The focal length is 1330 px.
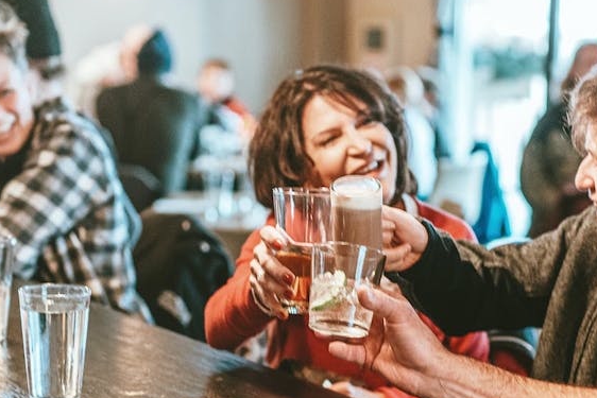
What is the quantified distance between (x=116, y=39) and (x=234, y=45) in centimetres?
98

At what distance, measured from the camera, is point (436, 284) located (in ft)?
7.23

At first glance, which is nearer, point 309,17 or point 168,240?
point 168,240

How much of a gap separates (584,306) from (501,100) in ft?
27.3

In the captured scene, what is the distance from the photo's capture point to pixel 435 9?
10.4 m

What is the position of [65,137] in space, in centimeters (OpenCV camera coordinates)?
(-54, -14, 318)

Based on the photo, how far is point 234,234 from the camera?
5924 millimetres

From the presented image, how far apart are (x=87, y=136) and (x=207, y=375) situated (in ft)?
4.06

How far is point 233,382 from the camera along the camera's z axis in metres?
2.05

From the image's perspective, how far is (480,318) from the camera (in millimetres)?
2267

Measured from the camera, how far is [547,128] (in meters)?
6.18

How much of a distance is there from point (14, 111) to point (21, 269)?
0.38 meters

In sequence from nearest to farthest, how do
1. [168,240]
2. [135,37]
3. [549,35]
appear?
[168,240], [135,37], [549,35]

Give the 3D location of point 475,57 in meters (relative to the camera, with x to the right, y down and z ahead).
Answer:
(1.40, -1.12, 10.53)

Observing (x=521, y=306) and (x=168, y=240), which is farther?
(x=168, y=240)

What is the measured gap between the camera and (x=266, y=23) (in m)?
10.8

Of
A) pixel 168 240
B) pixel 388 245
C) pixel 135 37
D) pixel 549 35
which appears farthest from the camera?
pixel 549 35

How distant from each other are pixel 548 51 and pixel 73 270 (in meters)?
7.39

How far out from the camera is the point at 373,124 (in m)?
2.50

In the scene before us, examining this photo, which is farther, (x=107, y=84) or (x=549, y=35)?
(x=549, y=35)

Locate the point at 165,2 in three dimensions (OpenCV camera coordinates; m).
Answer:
(-1.00, -1.49, 10.31)

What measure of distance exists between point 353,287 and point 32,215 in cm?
155

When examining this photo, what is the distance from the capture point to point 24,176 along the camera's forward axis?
3125mm
